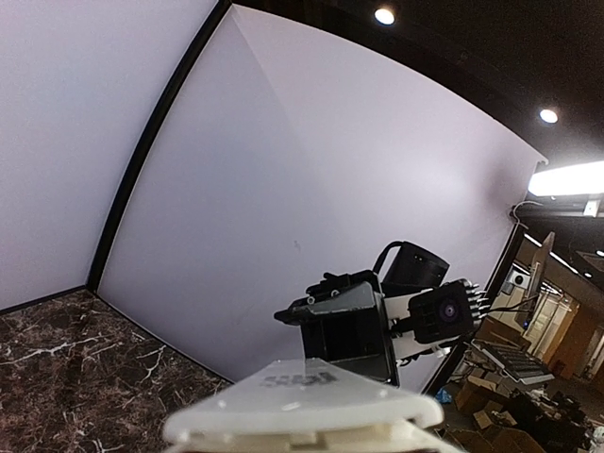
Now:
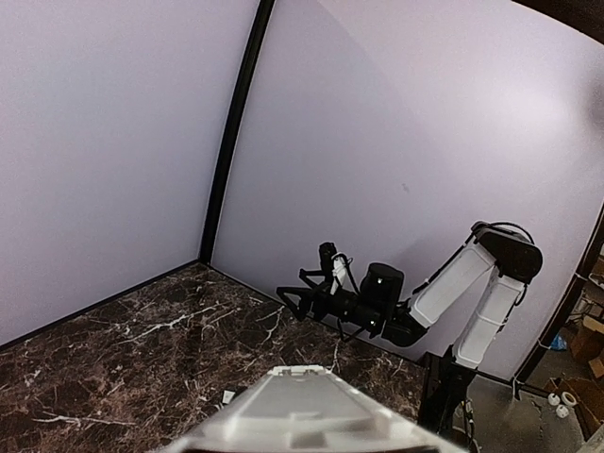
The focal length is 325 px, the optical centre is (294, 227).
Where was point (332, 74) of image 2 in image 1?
[246, 123]
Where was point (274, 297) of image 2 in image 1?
[156, 335]
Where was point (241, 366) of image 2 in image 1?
[119, 403]
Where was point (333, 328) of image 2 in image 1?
[213, 373]
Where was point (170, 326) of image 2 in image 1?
[51, 352]
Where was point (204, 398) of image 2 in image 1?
[82, 433]
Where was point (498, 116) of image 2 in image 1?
[398, 188]
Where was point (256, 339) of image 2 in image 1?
[135, 376]
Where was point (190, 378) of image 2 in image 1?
[68, 410]
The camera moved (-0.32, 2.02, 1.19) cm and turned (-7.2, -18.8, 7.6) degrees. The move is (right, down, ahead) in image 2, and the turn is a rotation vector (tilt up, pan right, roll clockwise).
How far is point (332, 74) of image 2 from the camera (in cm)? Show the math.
Match in image 1: (246, 123)
Lens distortion: too large to triangulate
Estimated depth ≈ 75.4 cm
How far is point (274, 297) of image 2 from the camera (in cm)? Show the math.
Match in image 1: (156, 335)
Lens distortion: too large to triangulate
Estimated depth ≈ 96.4 cm
